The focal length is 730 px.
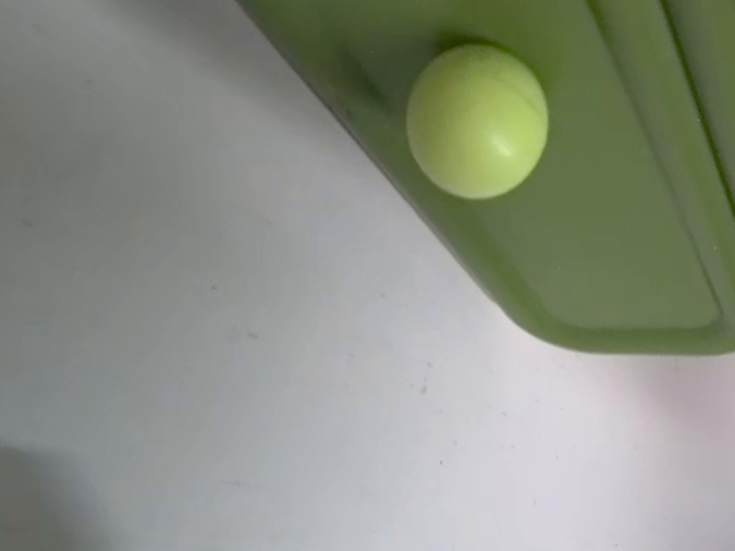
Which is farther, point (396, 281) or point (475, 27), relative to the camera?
point (396, 281)

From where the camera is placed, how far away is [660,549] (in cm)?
30.7

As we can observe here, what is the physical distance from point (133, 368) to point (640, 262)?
0.313ft

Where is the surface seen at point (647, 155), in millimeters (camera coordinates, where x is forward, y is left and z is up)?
(120, -49, 20)

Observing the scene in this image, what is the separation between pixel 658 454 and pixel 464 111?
24.5cm

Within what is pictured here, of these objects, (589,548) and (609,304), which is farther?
(589,548)

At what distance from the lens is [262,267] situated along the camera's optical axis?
0.139 m

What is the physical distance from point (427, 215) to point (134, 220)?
0.207 feet

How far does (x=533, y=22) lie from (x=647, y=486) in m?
0.243

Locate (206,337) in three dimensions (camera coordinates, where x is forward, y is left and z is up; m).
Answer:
(0.130, 0.024, -0.009)

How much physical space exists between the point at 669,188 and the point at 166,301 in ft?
0.282

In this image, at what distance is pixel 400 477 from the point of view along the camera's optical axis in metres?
0.169

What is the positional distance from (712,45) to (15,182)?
9.5 centimetres

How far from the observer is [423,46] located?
0.397 feet

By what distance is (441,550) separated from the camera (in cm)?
18.0

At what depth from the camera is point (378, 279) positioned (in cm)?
16.3

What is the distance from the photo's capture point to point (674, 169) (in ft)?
0.392

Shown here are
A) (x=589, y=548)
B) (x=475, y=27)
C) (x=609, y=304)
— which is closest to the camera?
(x=475, y=27)

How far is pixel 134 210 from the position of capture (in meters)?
0.120

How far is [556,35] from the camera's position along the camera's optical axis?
10.8 centimetres

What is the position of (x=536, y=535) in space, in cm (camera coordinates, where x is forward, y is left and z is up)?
(21.8, -5.2, -7.3)

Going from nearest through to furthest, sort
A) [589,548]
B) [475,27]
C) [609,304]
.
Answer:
[475,27] < [609,304] < [589,548]
